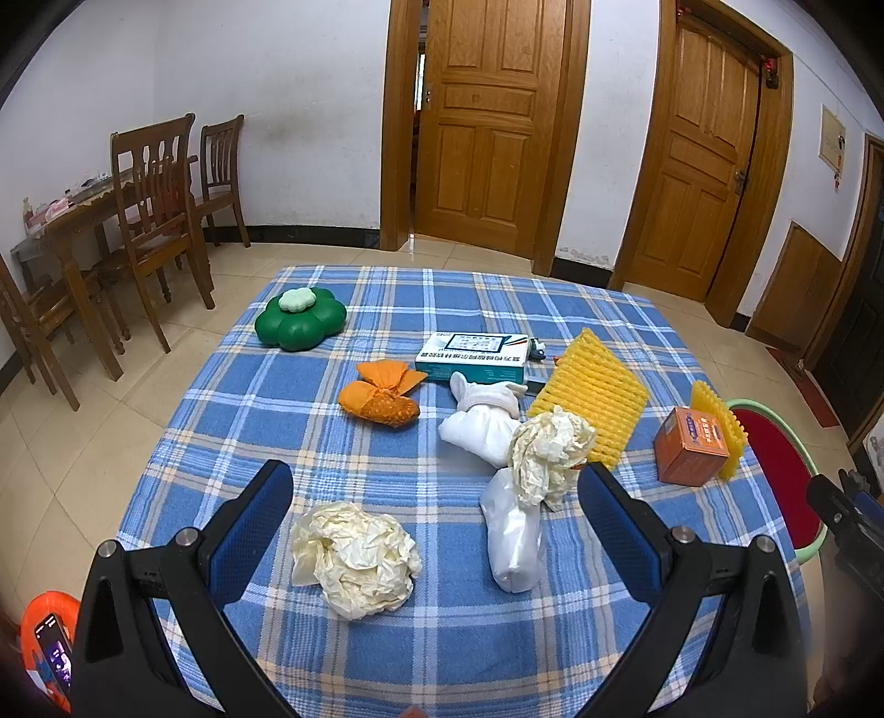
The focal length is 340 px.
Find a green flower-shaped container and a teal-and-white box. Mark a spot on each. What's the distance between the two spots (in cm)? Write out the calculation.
Green flower-shaped container: at (301, 323), depth ≈ 30.1 cm
Teal-and-white box: at (470, 357), depth ≈ 26.9 cm
Difference across the image ≈ 15.8 cm
Depth difference = 30.1 - 26.9 = 3.2 cm
Total distance = √(difference across the image² + depth difference²) = √(15.8² + 3.2²) = 16.1 cm
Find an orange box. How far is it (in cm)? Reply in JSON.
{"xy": [691, 448], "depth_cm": 18.8}
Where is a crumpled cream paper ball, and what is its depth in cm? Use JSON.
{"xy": [354, 558], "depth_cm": 13.0}
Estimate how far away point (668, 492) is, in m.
0.206
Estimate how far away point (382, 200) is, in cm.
172.0
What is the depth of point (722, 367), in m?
1.293
